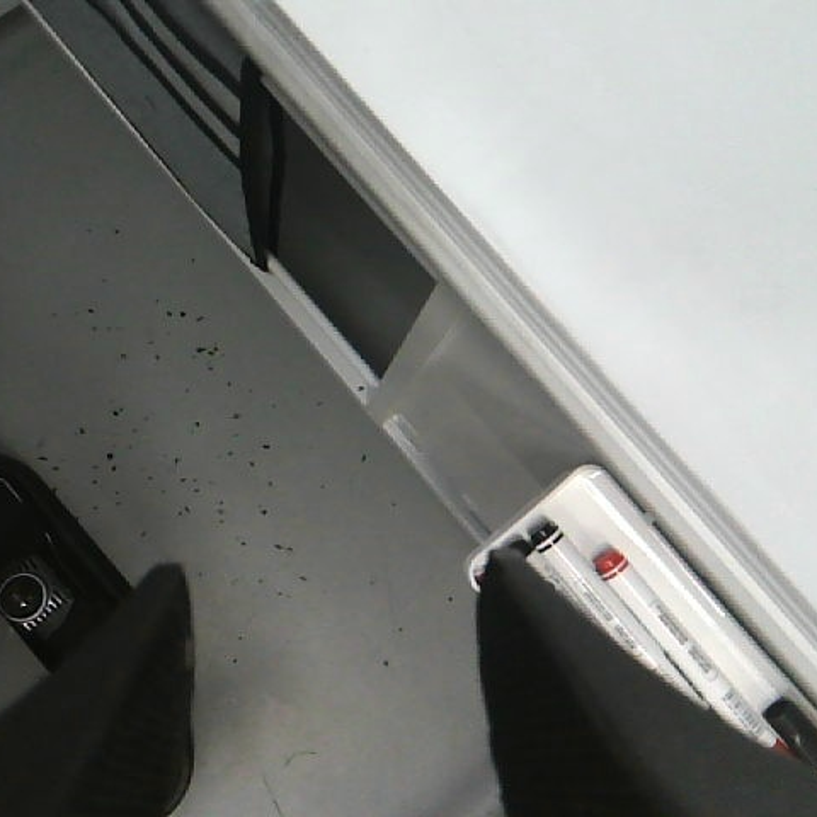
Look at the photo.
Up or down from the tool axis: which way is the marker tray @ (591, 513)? It's down in the gripper's frame.
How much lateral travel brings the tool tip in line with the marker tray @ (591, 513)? Approximately 5 in right.
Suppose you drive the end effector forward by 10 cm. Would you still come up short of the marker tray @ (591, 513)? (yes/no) yes
